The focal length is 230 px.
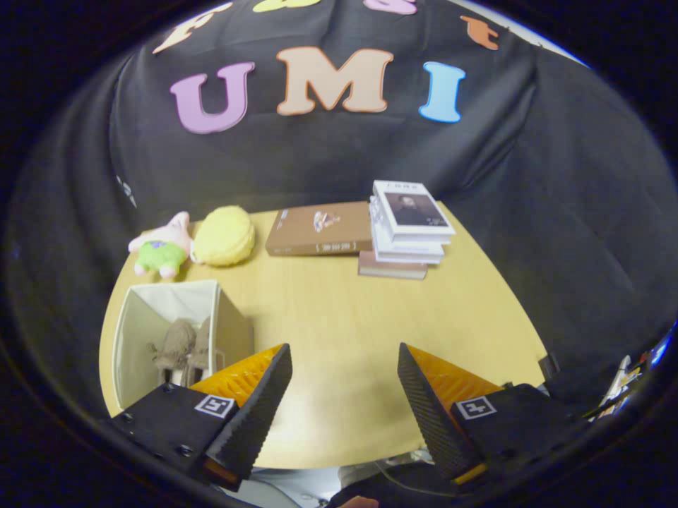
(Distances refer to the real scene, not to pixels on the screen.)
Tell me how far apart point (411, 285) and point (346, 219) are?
25.9cm

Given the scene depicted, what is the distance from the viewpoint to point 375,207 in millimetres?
656

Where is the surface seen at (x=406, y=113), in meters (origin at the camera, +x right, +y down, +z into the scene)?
(0.227, -0.579, 0.656)

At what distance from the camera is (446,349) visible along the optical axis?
39.9 centimetres

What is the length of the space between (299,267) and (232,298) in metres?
0.188

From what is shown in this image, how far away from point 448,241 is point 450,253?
12.2cm

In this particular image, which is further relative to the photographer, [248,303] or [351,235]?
[351,235]

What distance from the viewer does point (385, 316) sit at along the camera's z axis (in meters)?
0.466

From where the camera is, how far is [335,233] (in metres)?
0.570

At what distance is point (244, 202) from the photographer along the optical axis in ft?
2.949

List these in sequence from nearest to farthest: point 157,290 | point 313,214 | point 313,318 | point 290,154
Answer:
1. point 157,290
2. point 313,318
3. point 313,214
4. point 290,154

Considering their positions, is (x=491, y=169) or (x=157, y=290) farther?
(x=491, y=169)

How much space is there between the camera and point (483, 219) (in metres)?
1.047

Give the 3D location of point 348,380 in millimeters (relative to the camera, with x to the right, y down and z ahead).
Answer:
(13, 257, 353)

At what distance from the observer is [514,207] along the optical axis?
0.871 metres

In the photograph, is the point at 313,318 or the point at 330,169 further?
the point at 330,169

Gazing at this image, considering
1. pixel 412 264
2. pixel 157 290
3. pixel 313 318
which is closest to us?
pixel 157 290

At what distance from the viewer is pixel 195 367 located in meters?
0.303

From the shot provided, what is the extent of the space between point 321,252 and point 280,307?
0.611ft

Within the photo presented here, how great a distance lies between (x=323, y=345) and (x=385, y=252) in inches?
10.68

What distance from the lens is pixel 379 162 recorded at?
81.2 centimetres

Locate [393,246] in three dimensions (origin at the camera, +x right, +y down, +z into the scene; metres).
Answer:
(0.127, -0.020, 0.528)

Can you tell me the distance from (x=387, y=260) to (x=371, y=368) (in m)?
0.283
